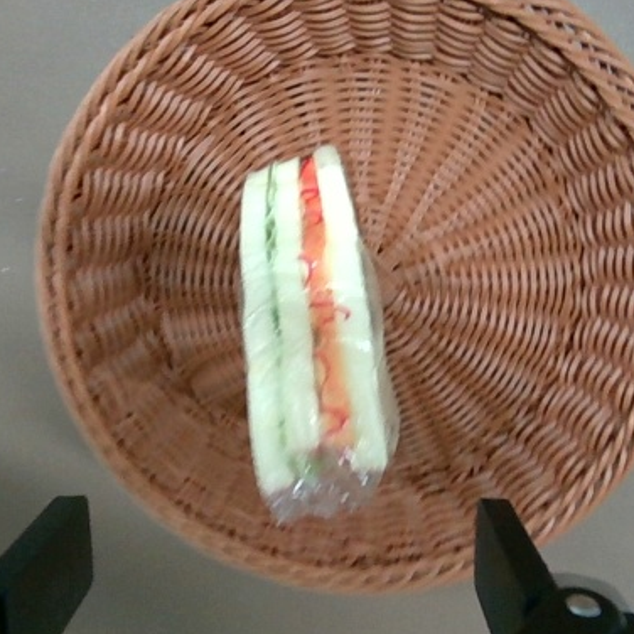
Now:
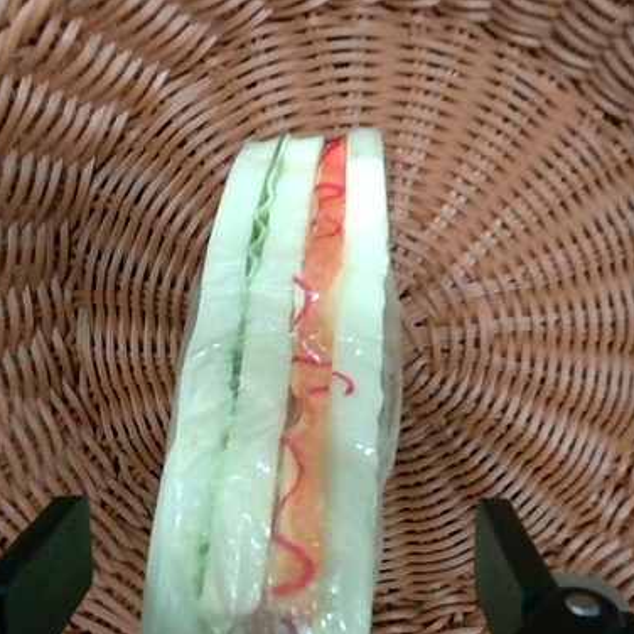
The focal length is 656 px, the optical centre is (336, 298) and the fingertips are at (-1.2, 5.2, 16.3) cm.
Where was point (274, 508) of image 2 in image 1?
[317, 391]
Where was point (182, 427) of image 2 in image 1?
[253, 359]
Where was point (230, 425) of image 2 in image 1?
[280, 353]
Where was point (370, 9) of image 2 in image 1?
[309, 60]
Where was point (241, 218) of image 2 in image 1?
[257, 226]
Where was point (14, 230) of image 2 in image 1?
[109, 269]
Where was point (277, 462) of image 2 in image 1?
[313, 367]
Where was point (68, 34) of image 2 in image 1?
[117, 134]
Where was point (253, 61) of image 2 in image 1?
[239, 116]
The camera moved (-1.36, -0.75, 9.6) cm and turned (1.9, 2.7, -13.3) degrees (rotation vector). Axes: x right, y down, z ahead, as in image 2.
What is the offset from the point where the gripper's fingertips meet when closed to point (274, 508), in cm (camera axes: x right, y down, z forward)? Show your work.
In image 1: (317, 391)
Lens distortion: small
Without the rotation = (317, 391) rotated by (-1.9, -2.7, 13.3) degrees = (262, 403)
Parallax in y = 403 - 508 = -105 px
Pixels from centre = 403 - 298 = 105 px
Depth = (focal length · move down - pixels from centre · move ahead) / parallax = (656 · (-0.75) - 105 · 9.6) / (-105) = (-492 - 1008) / (-105) = -1500 / (-105) = 14.3 cm
Right of the camera = (x - centre x) · depth / focal length = (274 - 336) · 14.3 / 656 = -1.4 cm
Down from the camera = (y - centre y) · depth / focal length = (508 - 298) · 14.3 / 656 = 4.6 cm
Offset = (right, down, depth) - fingertips = (-1.4, 4.6, 14.3) - (-1.2, 5.2, 16.3) = (-0.2, -0.6, -2.0) cm
Between the fingers? yes
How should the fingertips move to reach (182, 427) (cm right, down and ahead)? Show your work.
In image 1: (253, 359)
Lens distortion: small
Without the rotation = (253, 359) rotated by (-1.9, -2.7, 13.3) degrees = (207, 357)
Parallax in y = 357 - 427 = -70 px
Pixels from centre = 357 - 298 = 59 px
Depth = (focal length · move down - pixels from centre · move ahead) / parallax = (656 · (-0.75) - 59 · 9.6) / (-70) = (-492 - 566.4) / (-70) = -1058.4 / (-70) = 15.1 cm
Right of the camera = (x - centre x) · depth / focal length = (182 - 336) · 15.1 / 656 = -3.5 cm
Down from the camera = (y - centre y) · depth / focal length = (427 - 298) · 15.1 / 656 = 3.0 cm
Offset = (right, down, depth) - fingertips = (-3.5, 3.0, 15.1) - (-1.2, 5.2, 16.3) = (-2.3, -2.2, -1.2) cm
Between the fingers? no
